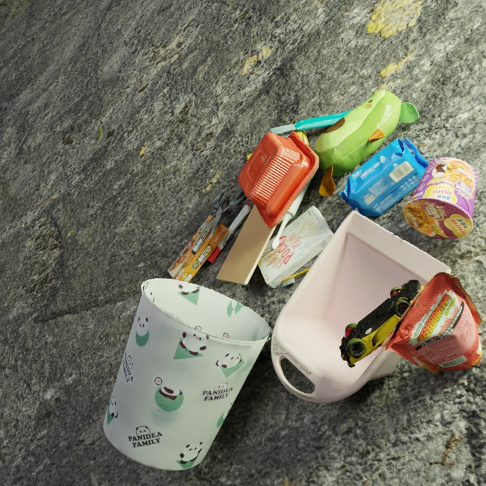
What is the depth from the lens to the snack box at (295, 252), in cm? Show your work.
Edges: (262, 275), (325, 220)
Actual size across the view ≈ 16.0 cm
Size in the image = sqrt((325 - 262)^2 + (275 - 220)^2) = 84 px
Focal length ≈ 620 px
Distance = focal length * actual size / size in the image = 620 * 16.0 / 84 = 118.1 cm
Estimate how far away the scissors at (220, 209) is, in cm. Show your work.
Edges: (243, 193), (198, 238)
Actual size across the view ≈ 13.3 cm
Size in the image = sqrt((243 - 198)^2 + (238 - 193)^2) = 64 px
Distance = focal length * actual size / size in the image = 620 * 13.3 / 64 = 128.8 cm
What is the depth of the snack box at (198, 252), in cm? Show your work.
Edges: (219, 223), (176, 279)
Actual size across the view ≈ 15.1 cm
Size in the image = sqrt((219 - 176)^2 + (279 - 223)^2) = 71 px
Distance = focal length * actual size / size in the image = 620 * 15.1 / 71 = 131.9 cm
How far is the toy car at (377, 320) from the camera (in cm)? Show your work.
Edges: (340, 352), (421, 287)
Actual size across the view ≈ 14.6 cm
Size in the image = sqrt((421 - 340)^2 + (352 - 287)^2) = 104 px
Distance = focal length * actual size / size in the image = 620 * 14.6 / 104 = 87.0 cm
